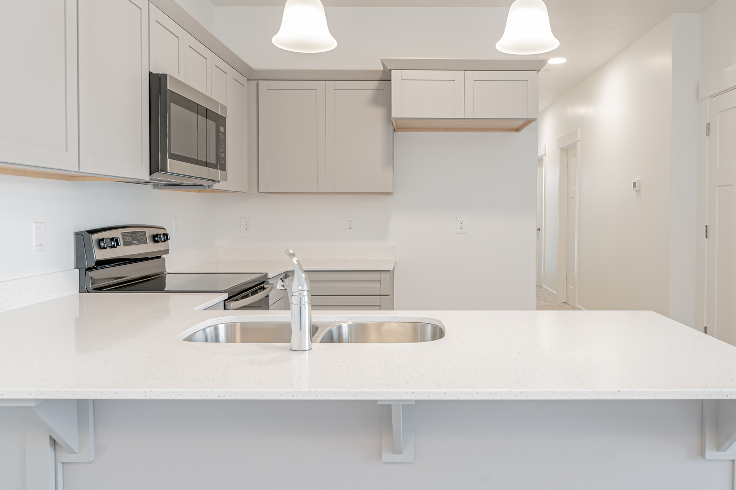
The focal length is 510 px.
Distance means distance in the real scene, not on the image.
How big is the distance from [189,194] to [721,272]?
371 centimetres

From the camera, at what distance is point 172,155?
2394 millimetres

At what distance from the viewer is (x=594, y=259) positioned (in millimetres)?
5464

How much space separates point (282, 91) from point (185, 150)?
1.21m

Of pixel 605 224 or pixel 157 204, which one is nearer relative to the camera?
pixel 157 204

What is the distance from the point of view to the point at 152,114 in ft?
7.72

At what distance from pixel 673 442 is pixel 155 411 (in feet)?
4.31

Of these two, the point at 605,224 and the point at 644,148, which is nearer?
the point at 644,148

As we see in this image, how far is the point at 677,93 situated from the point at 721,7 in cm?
63

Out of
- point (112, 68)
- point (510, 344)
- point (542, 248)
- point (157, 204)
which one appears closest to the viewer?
point (510, 344)

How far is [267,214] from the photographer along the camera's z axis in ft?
12.7

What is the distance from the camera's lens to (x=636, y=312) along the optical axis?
165 cm

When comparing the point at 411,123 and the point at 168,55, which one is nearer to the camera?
the point at 168,55

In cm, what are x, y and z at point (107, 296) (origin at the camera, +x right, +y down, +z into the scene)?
(-110, 21, 231)

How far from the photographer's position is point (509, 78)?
3188mm

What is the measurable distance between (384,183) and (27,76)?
2222 millimetres

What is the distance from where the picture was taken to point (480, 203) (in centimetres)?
370

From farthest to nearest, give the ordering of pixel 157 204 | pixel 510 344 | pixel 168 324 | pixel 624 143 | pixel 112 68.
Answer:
pixel 624 143
pixel 157 204
pixel 112 68
pixel 168 324
pixel 510 344

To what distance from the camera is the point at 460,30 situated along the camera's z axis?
11.9 ft

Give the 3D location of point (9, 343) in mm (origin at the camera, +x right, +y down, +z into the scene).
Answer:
(-957, 262, 1488)

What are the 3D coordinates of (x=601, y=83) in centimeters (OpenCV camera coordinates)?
(248, -172, 513)

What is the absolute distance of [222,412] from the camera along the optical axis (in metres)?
1.34

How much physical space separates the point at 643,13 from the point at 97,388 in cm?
420
